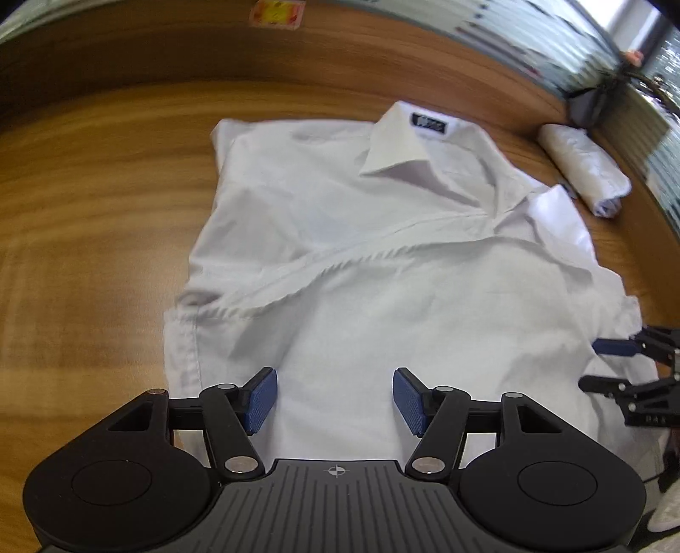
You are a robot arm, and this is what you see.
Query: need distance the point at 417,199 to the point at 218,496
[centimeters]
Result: 25.4 centimeters
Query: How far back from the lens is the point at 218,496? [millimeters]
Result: 48 millimeters
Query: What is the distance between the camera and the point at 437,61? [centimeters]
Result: 36.1 centimeters
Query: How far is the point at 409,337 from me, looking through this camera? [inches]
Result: 7.2 inches
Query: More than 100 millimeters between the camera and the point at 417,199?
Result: yep
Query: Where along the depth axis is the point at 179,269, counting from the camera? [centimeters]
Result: 18.3 centimeters
